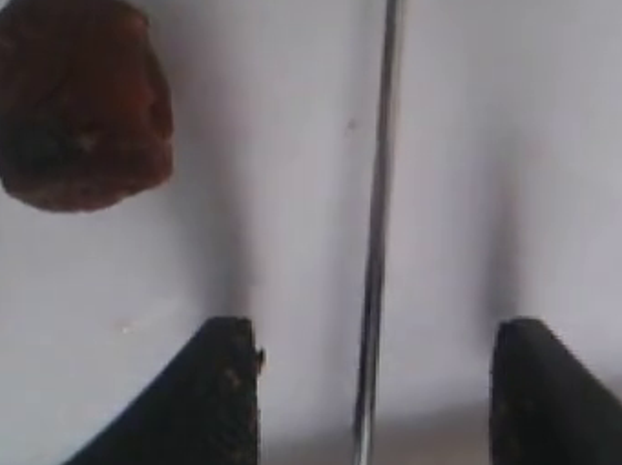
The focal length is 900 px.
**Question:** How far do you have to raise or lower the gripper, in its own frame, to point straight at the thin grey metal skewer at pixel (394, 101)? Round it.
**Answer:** up: 3 centimetres

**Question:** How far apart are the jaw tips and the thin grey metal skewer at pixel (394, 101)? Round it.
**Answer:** roughly 4 centimetres

